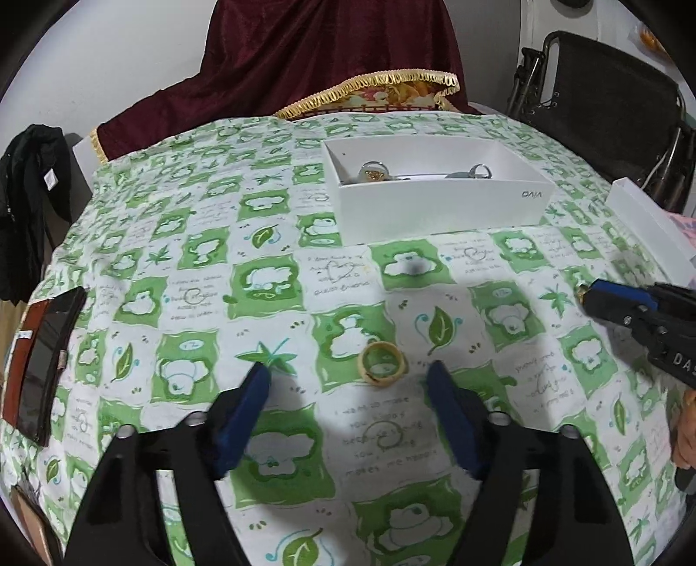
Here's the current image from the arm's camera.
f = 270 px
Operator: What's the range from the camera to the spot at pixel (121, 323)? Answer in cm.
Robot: ~13 cm
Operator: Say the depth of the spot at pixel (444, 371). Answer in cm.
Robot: ~10 cm
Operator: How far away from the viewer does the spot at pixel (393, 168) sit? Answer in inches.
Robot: ~9 in
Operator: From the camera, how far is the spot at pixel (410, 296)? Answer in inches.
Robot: ~6 in
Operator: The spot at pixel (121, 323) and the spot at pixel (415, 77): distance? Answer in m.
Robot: ~0.57 m
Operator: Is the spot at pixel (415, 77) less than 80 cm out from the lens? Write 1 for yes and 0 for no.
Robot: 1
